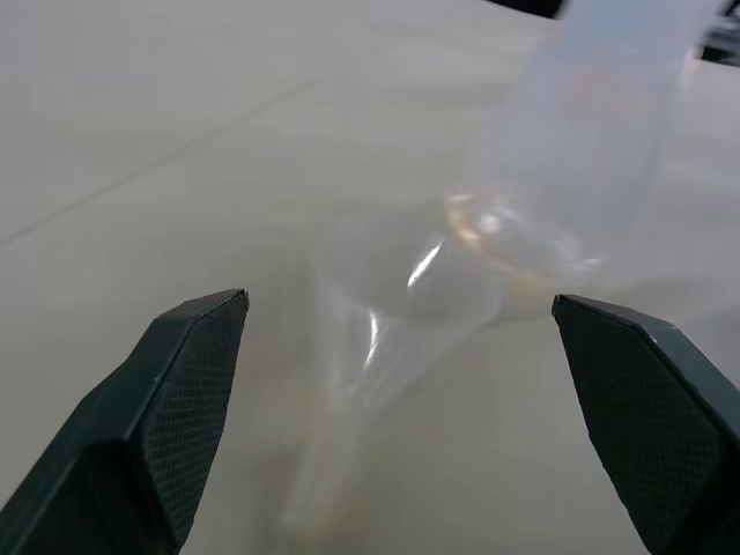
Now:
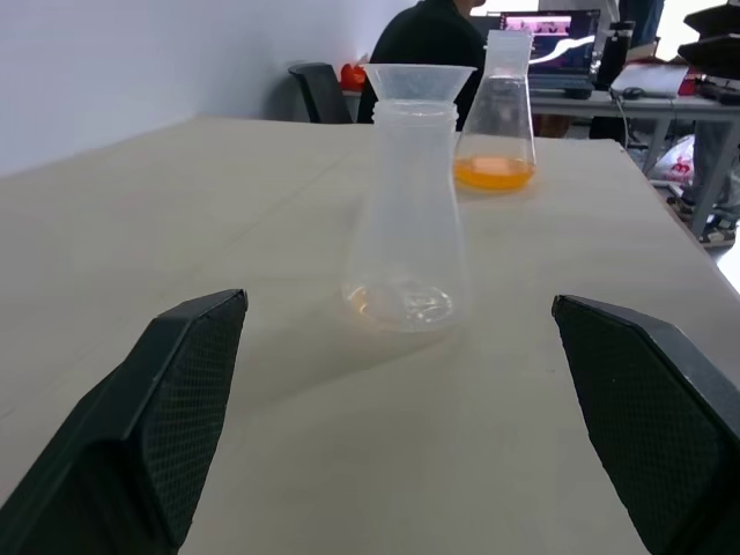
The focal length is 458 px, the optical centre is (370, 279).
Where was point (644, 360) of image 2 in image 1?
on the gripper
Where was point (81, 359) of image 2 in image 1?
[73, 224]
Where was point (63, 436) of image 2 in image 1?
on the gripper
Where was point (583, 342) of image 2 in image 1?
on the gripper
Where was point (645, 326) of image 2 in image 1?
on the gripper
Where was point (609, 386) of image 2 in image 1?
on the gripper
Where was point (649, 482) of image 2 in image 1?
on the gripper
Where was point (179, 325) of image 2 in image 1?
on the gripper
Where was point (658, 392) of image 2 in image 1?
on the gripper
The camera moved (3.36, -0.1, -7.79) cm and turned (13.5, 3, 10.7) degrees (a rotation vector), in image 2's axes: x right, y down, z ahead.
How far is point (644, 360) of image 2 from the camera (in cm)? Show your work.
Same point in image 1: it moves with the camera, so can't triangulate
Depth by eye ≈ 7.0 cm
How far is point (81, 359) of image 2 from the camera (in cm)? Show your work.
Same point in image 1: (73, 224)
Lens distortion: small
Without the rotation = (73, 224) rotated by (-13.5, -3, -10.7) degrees = (38, 393)
Parallax in x = 38 - 81 = -43 px
Pixels from centre = 38 - 370 = -332 px
Depth = (focal length × move right - pixels from centre × move ahead) / parallax = (458 × 3.36 - (-332) × (-7.79)) / (-43) = (1538.88 - 2586.28) / (-43) = -1047.4 / (-43) = 24.4 cm
